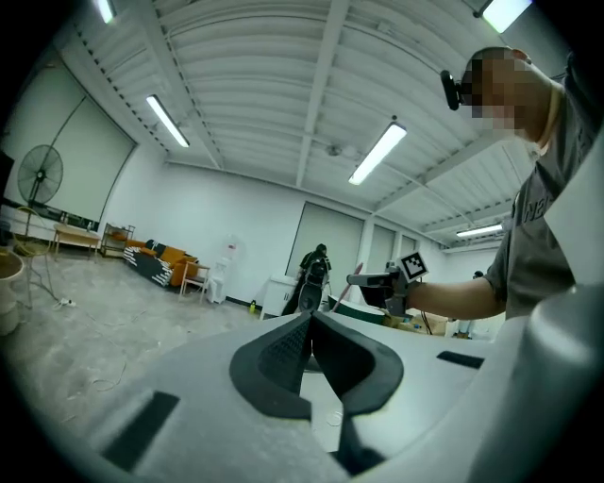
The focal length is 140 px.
The distance from the camera to the spot at (231, 128) is six feet.
In the real scene, the spot at (283, 307) and the spot at (179, 249) are separated by nine feet, point to point.
Comparing the spot at (179, 249) and the spot at (429, 240), the more distant object is the spot at (429, 240).
The spot at (283, 307) appears at a camera distance of seven feet.
Between the spot at (309, 202) and the spot at (204, 217), the distance is eight feet.
